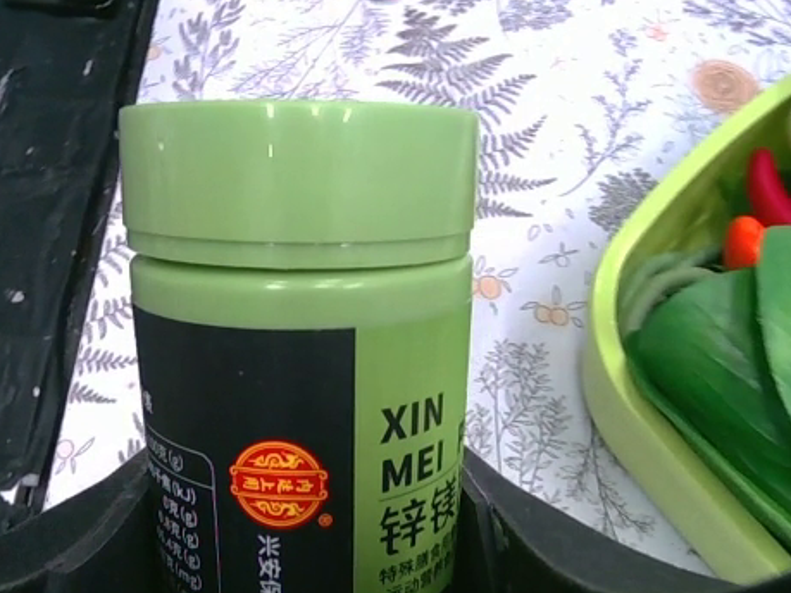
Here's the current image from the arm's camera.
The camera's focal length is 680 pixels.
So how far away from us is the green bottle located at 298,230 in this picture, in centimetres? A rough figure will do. approx. 8 centimetres
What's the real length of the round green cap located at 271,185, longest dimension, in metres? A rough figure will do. approx. 0.05 metres
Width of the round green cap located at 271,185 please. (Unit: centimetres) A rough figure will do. approx. 2 centimetres
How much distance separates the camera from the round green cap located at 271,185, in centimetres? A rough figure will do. approx. 7 centimetres
